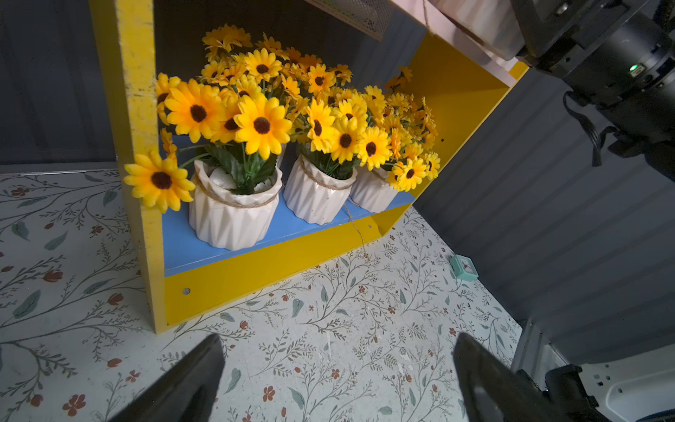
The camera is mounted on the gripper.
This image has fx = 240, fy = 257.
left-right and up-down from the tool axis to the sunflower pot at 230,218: Left by 104 mm, down by 23 mm
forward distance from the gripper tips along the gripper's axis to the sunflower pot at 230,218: 141 mm
